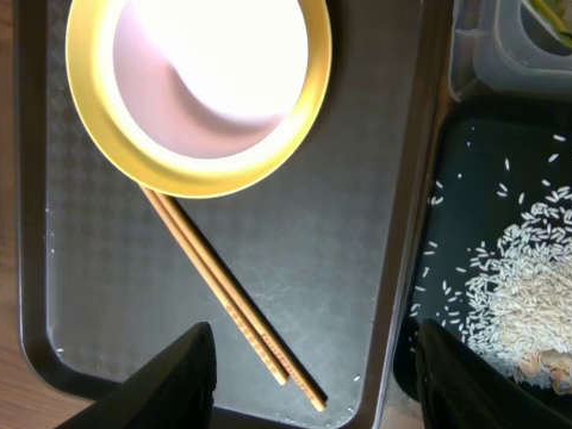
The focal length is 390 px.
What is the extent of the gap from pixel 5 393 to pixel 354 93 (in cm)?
41.8

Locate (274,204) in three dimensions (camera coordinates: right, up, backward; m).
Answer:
(-0.008, 0.007, -0.279)

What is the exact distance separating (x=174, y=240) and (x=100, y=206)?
6.8 centimetres

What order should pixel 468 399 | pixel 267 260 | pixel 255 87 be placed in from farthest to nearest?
pixel 267 260 > pixel 255 87 > pixel 468 399

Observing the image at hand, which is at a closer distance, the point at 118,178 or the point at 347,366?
the point at 347,366

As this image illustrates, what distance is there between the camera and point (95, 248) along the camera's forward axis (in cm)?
32.2

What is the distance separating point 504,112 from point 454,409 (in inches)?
8.61

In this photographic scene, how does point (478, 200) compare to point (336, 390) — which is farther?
point (336, 390)

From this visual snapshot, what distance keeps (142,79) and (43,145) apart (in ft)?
0.359

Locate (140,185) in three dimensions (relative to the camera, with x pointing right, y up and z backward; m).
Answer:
(-0.112, 0.022, -0.304)

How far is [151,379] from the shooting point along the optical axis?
68 mm

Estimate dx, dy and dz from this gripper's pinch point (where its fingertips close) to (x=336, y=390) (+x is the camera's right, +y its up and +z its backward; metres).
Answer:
(0.033, -0.098, -0.194)

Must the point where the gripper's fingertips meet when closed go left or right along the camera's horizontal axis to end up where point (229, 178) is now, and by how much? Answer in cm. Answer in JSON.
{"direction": "left", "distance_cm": 4.4}

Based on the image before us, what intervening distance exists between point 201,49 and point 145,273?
0.576ft

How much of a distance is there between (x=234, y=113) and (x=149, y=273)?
0.143 m

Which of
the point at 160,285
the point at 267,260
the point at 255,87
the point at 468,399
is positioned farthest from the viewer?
the point at 160,285

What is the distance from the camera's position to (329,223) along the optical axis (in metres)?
0.271

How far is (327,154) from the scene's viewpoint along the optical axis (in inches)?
10.39

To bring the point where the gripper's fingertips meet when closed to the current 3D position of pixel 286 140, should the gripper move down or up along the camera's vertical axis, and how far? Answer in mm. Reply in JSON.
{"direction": "up", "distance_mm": 83}

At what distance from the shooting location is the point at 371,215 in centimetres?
26.3

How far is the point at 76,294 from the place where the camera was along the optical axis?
1.097 ft

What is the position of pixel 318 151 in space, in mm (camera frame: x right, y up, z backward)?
(23, 43, -265)

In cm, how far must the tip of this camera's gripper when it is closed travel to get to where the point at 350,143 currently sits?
18.8

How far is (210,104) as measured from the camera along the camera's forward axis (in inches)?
10.94

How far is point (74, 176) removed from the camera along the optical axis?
1.040ft

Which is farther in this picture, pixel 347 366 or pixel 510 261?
pixel 347 366

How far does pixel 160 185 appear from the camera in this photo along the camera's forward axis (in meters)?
0.274
